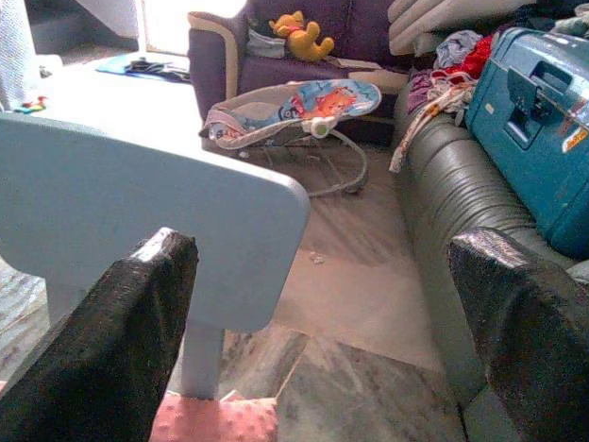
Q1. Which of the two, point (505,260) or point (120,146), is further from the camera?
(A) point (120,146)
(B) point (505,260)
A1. (A) point (120,146)

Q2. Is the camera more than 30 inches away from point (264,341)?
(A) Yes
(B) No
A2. (A) Yes

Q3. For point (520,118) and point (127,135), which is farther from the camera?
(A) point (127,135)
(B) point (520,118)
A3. (B) point (520,118)

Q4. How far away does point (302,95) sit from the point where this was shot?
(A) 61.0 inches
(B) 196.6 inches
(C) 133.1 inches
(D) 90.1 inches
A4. (A) 61.0 inches

